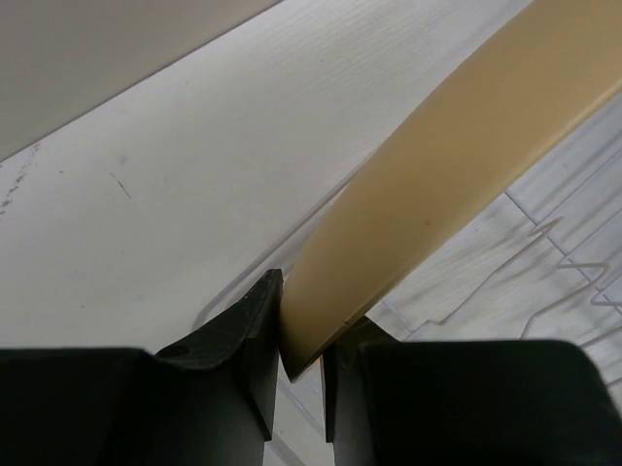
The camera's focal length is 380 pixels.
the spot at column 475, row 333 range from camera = 27.2 centimetres
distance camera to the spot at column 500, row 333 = 27.1 centimetres
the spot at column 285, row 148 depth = 28.0 centimetres
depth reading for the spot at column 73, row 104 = 28.1 centimetres
